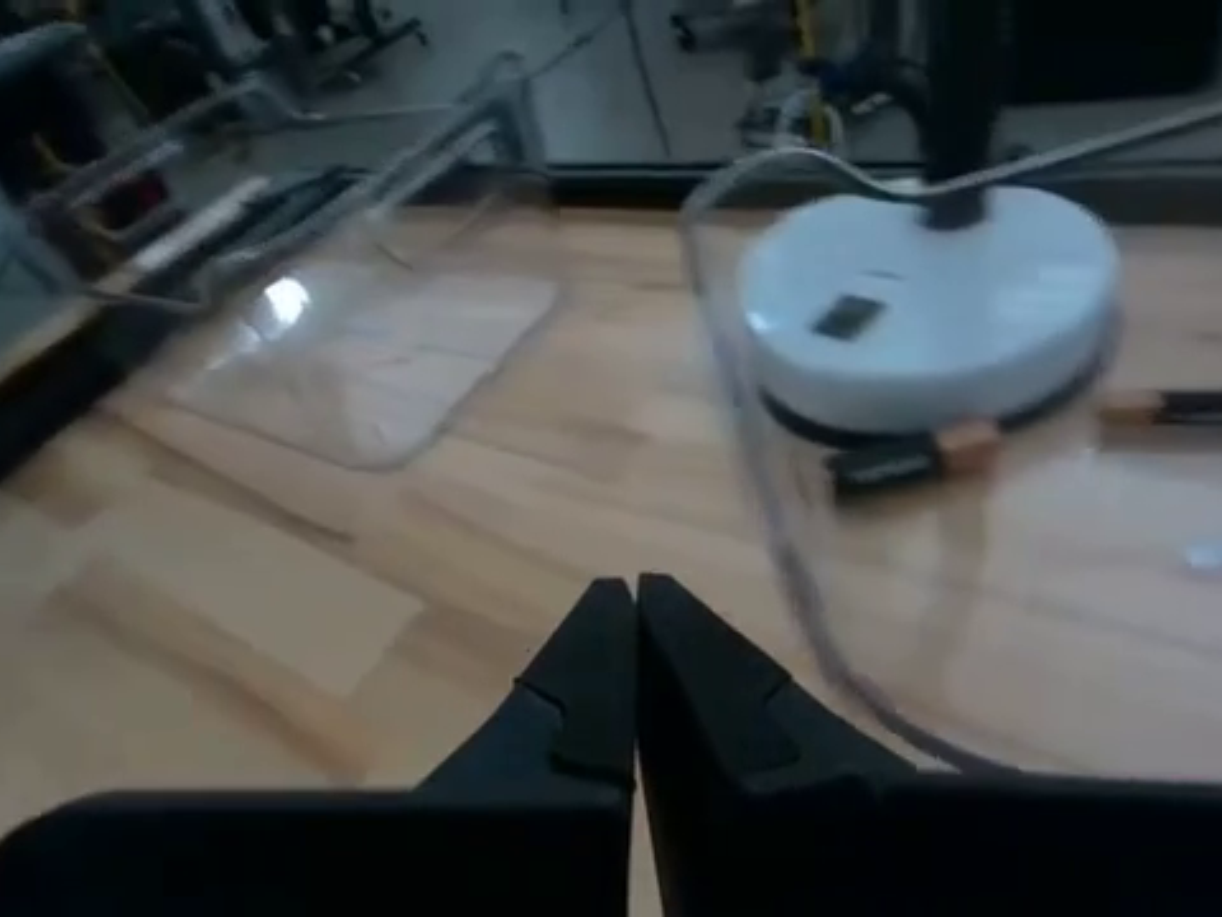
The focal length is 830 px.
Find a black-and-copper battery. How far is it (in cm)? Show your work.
Pixel: (912, 459)
Endpoints: (830, 477), (1000, 441)
Apparent span = √((1000 − 830)² + (477 − 441)²) = 174 px
Actual span ≈ 4.9 cm
Depth = focal length × actual span ÷ apparent span = 830 × 4.9 ÷ 174 = 23.4 cm
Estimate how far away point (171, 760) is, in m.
0.263
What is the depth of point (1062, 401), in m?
0.256
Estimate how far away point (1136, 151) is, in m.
0.307
